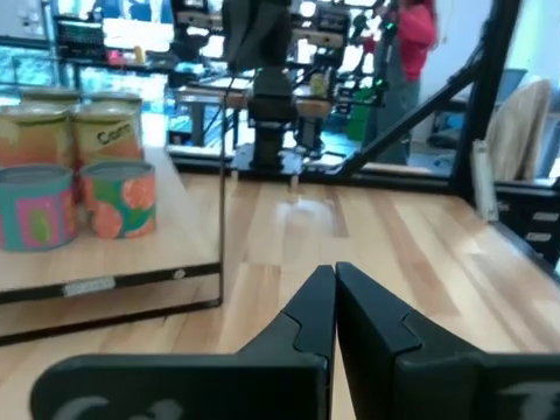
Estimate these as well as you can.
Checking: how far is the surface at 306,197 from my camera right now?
roughly 0.617 meters
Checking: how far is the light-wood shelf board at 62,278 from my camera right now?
roughly 0.290 meters
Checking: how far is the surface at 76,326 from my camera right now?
roughly 0.308 meters
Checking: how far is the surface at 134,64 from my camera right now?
roughly 3.580 meters
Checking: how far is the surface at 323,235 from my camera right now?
roughly 0.497 meters
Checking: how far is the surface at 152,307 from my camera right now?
roughly 0.337 meters
